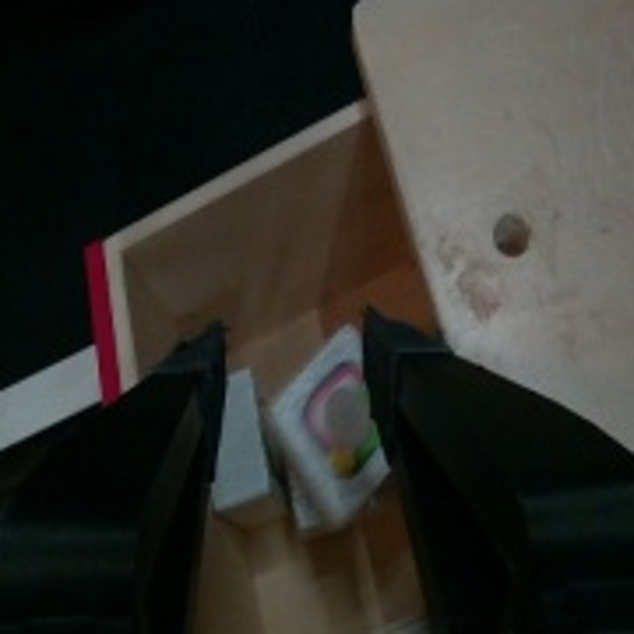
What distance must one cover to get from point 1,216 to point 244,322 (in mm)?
162

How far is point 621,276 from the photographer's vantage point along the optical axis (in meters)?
0.124

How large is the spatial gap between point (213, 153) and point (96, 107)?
80 mm

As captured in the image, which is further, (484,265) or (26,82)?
(26,82)

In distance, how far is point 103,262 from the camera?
16.7 cm

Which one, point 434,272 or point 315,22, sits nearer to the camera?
point 434,272

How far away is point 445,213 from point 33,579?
10.5cm

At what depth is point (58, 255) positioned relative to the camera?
27.4 centimetres

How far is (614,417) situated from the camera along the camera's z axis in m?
0.116

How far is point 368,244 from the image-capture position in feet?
0.710

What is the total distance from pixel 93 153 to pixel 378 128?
20.2cm

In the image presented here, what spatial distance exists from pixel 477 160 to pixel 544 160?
0.050ft

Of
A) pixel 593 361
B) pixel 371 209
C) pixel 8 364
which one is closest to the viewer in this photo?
pixel 593 361

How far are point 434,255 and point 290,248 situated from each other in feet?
0.258

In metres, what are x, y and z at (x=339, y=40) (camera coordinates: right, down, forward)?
(0.012, -0.111, 0.291)

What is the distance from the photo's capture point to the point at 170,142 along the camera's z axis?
0.938ft

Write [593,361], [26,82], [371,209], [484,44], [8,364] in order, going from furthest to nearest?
[26,82] > [8,364] > [371,209] > [484,44] > [593,361]

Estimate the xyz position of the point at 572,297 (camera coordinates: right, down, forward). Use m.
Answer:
(0.055, -0.003, 0.124)

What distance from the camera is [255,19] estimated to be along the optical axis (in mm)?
305

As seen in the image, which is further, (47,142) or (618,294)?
(47,142)

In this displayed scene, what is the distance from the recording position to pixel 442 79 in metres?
0.146

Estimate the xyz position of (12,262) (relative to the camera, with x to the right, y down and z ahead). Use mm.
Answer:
(-160, -21, 277)

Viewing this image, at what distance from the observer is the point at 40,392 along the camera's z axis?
23.5 cm
